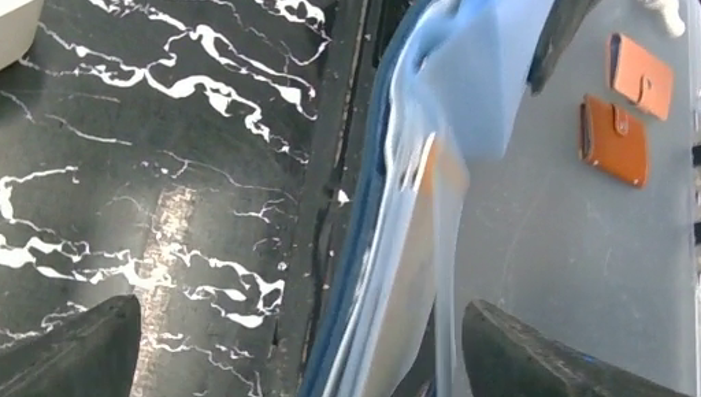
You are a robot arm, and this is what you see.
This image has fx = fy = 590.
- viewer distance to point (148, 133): 15.5 inches
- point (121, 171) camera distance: 14.9 inches
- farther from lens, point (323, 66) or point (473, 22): point (323, 66)
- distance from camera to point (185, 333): 14.7 inches
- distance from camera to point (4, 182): 13.2 inches
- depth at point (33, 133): 13.9 inches
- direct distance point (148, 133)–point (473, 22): 13.1 inches
